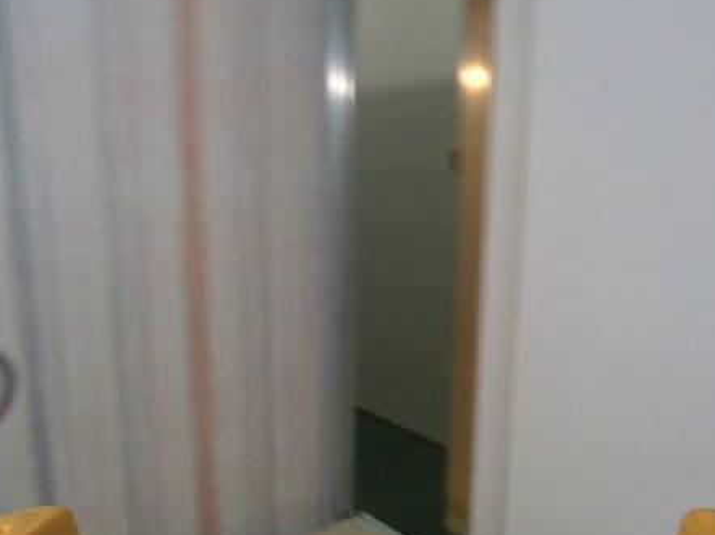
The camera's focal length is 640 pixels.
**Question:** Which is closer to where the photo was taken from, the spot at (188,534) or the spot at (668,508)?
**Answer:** the spot at (668,508)

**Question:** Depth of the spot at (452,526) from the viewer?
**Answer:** about 102.4 cm

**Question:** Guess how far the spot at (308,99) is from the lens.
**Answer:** about 101.4 cm

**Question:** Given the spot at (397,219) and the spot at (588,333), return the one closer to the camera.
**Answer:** the spot at (588,333)

